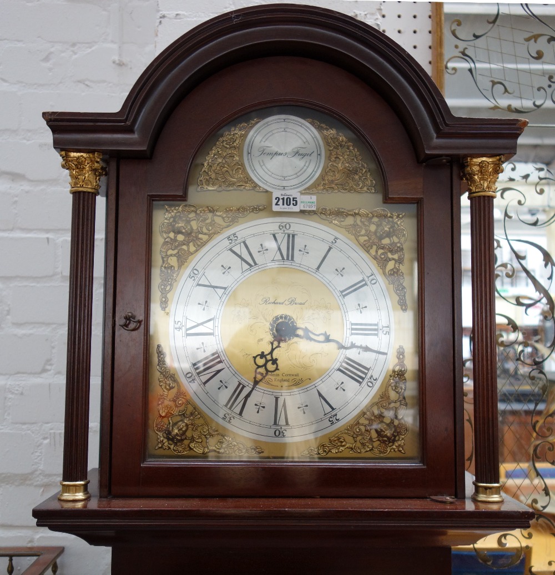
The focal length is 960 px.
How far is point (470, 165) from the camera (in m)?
0.987
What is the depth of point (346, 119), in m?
1.010
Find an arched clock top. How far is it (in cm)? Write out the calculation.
Position in the image: (284, 42)
Endpoints: (43, 114), (523, 121)
Size in pixels = √((523 − 43)² + (121 − 114)²) = 480 px
Physical size ≈ 48.9 cm
Distance from the camera = focal length × physical size / size in pixels = 960 × 48.9 / 480 = 97.8 cm
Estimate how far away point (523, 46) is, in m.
1.291
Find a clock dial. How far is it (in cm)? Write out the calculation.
Position in the image: (282, 302)
Endpoints: (282, 106), (285, 457)
Size in pixels = √((285 − 282)² + (457 − 106)²) = 351 px
Physical size ≈ 36.3 cm
Distance from the camera = focal length × physical size / size in pixels = 960 × 36.3 / 351 = 99.3 cm
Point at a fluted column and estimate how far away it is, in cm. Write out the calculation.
Position in the image: (78, 320)
Endpoints: (75, 498), (84, 154)
Size in pixels = √((84 − 75)² + (498 − 154)²) = 344 px
Physical size ≈ 34.7 cm
Distance from the camera = focal length × physical size / size in pixels = 960 × 34.7 / 344 = 96.8 cm
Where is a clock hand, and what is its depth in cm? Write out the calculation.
Position in the image: (292, 330)
Endpoints: (270, 324), (386, 354)
Size in pixels = √((386 − 270)² + (354 − 324)²) = 120 px
Physical size ≈ 12.4 cm
Distance from the camera = focal length × physical size / size in pixels = 960 × 12.4 / 120 = 99.2 cm
